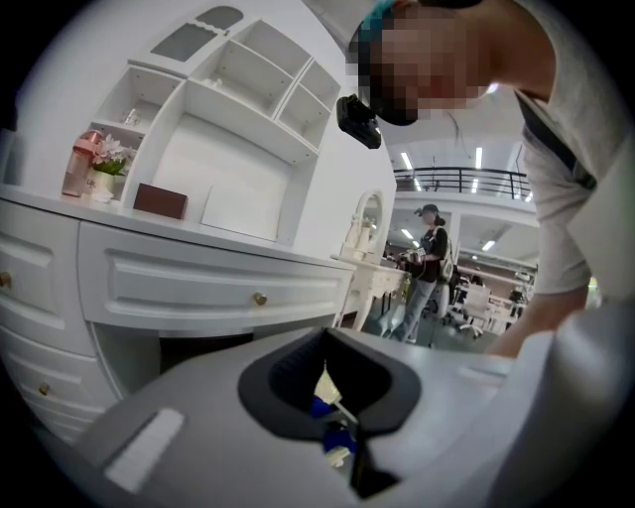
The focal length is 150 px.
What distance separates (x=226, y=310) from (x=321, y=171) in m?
0.755

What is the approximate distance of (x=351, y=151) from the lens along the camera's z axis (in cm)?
118.6

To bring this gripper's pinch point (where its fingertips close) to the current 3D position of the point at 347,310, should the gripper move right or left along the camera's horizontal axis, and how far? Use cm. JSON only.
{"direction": "right", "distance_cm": 29.0}

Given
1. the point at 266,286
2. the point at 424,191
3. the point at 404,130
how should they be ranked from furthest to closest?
the point at 404,130 > the point at 424,191 > the point at 266,286

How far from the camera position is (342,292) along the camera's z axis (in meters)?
0.452

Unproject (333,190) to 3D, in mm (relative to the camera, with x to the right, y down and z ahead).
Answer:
(102, -506, 1135)

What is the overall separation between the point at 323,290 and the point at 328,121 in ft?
2.973

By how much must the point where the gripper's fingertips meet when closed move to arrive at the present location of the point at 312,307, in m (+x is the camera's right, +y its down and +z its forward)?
(-0.031, 0.082, 0.257)

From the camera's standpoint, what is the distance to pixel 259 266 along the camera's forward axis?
248 millimetres

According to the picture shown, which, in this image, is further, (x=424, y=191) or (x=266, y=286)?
(x=424, y=191)

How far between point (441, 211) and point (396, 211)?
1.386 metres

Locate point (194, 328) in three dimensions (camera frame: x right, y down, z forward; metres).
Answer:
(-0.202, 0.120, 0.181)

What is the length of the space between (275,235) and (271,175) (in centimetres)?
35.9

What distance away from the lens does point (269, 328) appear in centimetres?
75.8

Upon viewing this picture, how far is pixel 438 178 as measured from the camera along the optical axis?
336.1 cm

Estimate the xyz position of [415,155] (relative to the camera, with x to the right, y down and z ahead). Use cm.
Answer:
(330.8, -348.3, 415.1)

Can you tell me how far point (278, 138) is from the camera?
0.604m

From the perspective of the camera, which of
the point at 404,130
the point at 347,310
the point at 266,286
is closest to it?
the point at 266,286

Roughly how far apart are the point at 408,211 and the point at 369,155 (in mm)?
3150

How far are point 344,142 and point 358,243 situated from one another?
3.065 feet

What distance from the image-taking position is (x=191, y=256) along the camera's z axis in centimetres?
17.0

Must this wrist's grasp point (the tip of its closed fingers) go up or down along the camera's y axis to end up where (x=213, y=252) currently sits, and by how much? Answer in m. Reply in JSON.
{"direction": "up", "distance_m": 0.056}

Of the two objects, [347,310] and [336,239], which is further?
[347,310]

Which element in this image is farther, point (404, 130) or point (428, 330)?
point (404, 130)

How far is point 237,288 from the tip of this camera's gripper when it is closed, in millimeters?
189

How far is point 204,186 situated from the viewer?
0.562 meters

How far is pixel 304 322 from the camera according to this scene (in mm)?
574
